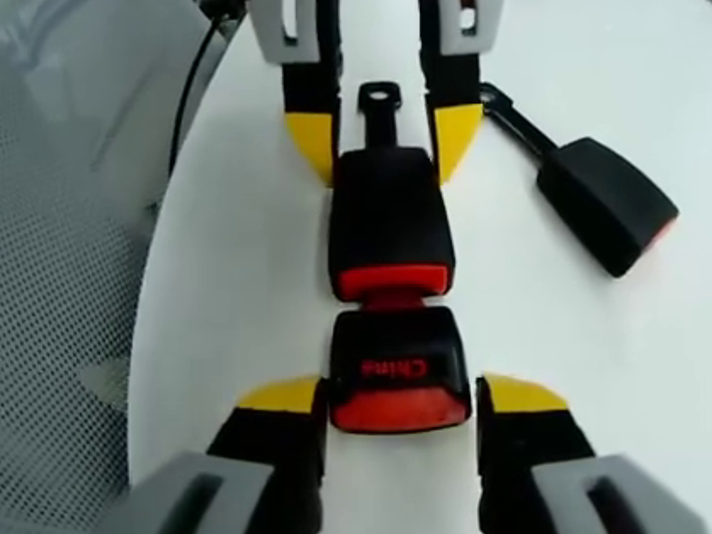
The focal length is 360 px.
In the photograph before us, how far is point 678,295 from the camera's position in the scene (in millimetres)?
137

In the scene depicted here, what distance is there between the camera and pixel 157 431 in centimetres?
13.5

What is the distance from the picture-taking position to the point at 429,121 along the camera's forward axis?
14.3 centimetres

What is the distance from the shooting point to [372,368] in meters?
0.115

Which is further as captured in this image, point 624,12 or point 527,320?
point 624,12

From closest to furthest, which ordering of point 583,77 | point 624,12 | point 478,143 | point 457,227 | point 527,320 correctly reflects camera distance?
point 527,320, point 457,227, point 478,143, point 583,77, point 624,12

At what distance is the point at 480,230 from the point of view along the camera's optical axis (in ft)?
0.548

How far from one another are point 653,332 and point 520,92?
181 mm

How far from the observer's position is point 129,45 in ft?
0.652

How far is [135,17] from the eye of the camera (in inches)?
7.65

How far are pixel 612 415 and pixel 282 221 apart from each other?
183mm

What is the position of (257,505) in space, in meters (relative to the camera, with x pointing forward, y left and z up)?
(0.054, 0.019, -0.044)

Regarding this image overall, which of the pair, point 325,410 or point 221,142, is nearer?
point 325,410

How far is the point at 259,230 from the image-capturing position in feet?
0.583

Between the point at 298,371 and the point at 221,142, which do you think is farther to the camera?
the point at 221,142

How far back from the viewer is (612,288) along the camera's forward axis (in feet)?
0.476

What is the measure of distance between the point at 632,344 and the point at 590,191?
0.078 metres

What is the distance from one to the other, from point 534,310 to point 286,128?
0.574 ft

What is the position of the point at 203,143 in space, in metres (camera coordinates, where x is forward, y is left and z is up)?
(0.211, 0.102, 0.077)

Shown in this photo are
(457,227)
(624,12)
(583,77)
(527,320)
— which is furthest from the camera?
(624,12)

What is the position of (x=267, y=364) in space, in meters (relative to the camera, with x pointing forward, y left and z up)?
(0.147, 0.038, -0.042)

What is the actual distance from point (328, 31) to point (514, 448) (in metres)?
0.147

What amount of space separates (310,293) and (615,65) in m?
0.333
